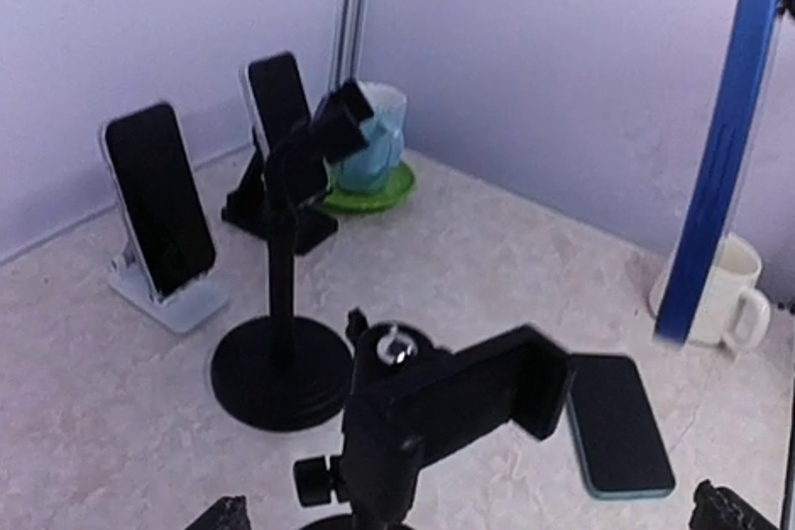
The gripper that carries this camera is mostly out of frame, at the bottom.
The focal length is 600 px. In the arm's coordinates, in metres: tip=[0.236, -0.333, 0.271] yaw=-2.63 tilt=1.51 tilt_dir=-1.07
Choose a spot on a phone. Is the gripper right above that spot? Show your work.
Phone: pixel (613, 425)
Where the gripper would land: below the image
Offset right in the image ≈ 0.159 m
Offset up in the image ≈ 0.256 m
Image right, in the arm's axes = (cos(yaw), sin(yaw)) = (cos(-2.63), sin(-2.63)) = (-0.872, -0.490)
Image up, in the arm's axes = (-sin(yaw), cos(yaw)) = (0.490, -0.872)
Move = offset right × image right + offset up × image up = 0.159 × (-0.872, -0.490) + 0.256 × (0.490, -0.872) = (-0.013, -0.301) m
Target = tip + move = (0.236, -0.333) + (-0.013, -0.301) = (0.223, -0.634) m
Length of the move = √((-0.013)² + (-0.301)²) = 0.301 m
Lined up (within 0.02 m)? 0.301 ≥ 0.02, so no
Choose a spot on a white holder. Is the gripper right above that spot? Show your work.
White holder: pixel (185, 309)
Where the gripper would land: below the image
Offset right in the image ≈ -0.202 m
Offset up in the image ≈ 0.321 m
Image right, in the arm's axes = (cos(yaw), sin(yaw)) = (cos(-2.63), sin(-2.63)) = (-0.872, -0.490)
Image up, in the arm's axes = (-sin(yaw), cos(yaw)) = (0.490, -0.872)
Move = offset right × image right + offset up × image up = -0.202 × (-0.872, -0.490) + 0.321 × (0.490, -0.872) = (0.333, -0.181) m
Target = tip + move = (0.236, -0.333) + (0.333, -0.181) = (0.569, -0.514) m
Length of the move = √(0.333² + (-0.181)²) = 0.379 m
Lined up (within 0.02 m)? 0.379 ≥ 0.02, so no
